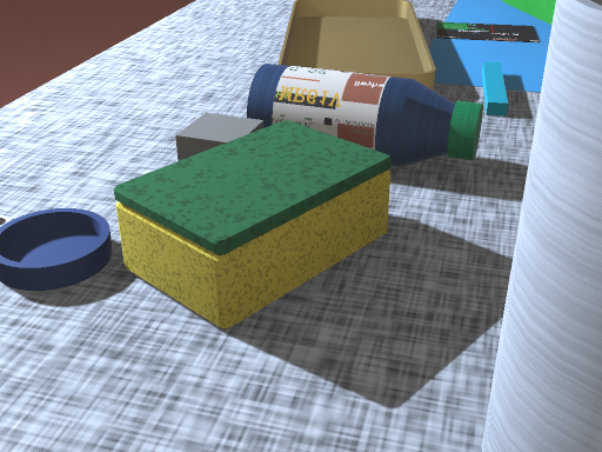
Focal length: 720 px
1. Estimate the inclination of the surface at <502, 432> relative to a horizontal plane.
90°
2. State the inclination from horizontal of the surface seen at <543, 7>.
90°
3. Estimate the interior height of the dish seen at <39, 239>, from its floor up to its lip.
9 millimeters
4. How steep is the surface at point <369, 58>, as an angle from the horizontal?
0°
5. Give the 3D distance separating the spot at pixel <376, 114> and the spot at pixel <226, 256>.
147 millimeters
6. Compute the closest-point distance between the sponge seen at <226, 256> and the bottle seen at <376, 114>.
30 millimeters
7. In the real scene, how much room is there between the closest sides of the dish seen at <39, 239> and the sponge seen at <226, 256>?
9 millimeters
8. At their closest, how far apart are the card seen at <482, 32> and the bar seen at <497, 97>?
93 millimeters
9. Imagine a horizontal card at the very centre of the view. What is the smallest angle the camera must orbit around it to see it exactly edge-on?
30°
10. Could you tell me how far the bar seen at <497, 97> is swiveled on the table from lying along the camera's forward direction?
11°
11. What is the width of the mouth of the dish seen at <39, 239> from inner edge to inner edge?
43 millimeters
